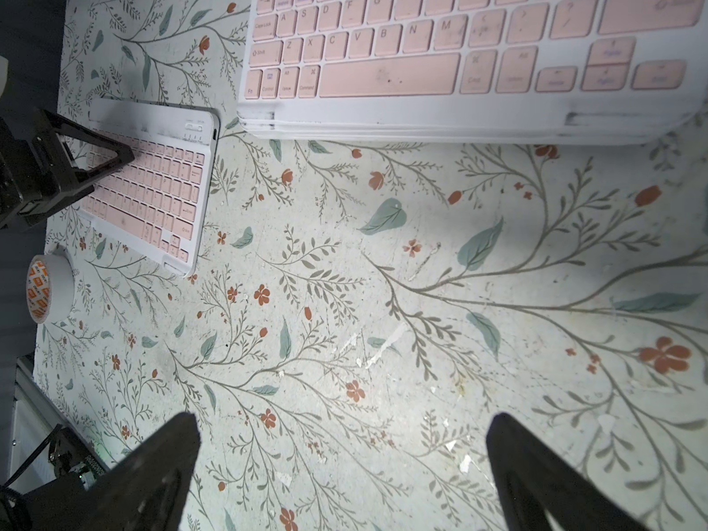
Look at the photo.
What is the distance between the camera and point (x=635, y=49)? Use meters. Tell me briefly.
Seen from the camera, point (x=635, y=49) lies at a depth of 0.12 m.
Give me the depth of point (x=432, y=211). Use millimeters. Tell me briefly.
Point (x=432, y=211) has a depth from the camera of 184 mm.
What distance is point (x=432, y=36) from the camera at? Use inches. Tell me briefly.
Point (x=432, y=36) is at a depth of 6 in.
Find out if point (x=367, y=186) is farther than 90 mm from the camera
yes
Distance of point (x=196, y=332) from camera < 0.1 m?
no
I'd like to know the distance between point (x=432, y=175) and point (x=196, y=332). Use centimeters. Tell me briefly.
The straight-line distance between point (x=432, y=175) and point (x=196, y=332) is 25 cm.
